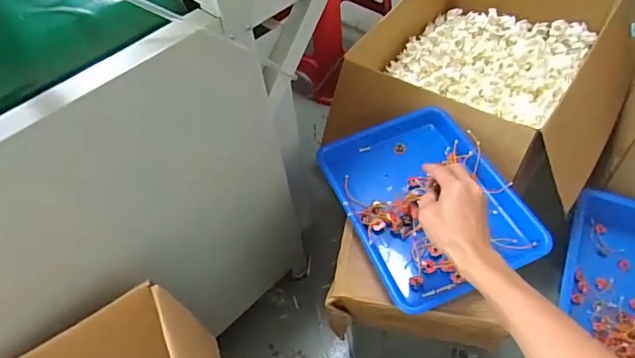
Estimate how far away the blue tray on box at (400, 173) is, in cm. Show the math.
Edge pixels: (380, 123), (472, 290)
Real span ≈ 30.4 cm
Span in the image = sqrt((472 - 380)^2 + (290 - 123)^2) = 191 px
Focal length ≈ 470 px
Distance = focal length * real span / span in the image = 470 * 30.4 / 191 = 74.8 cm
